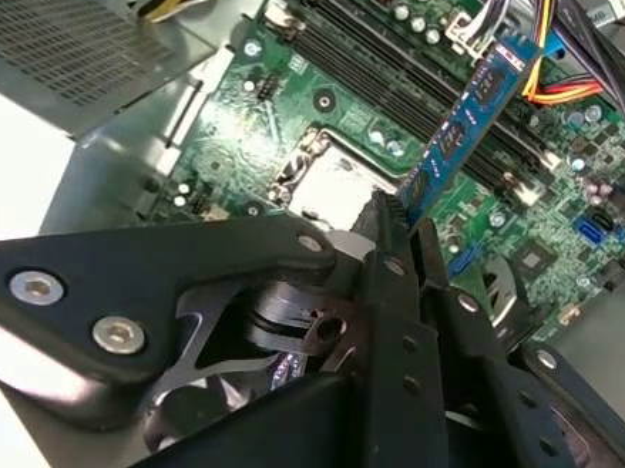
* **pixel <285, 288> distance to camera:** 11.2 cm.
* **pixel <118, 29> depth estimate:** 24.7 cm.
* **pixel <116, 379> z-depth:** 6.9 cm.
* **pixel <581, 371> camera range:** 30.3 cm.
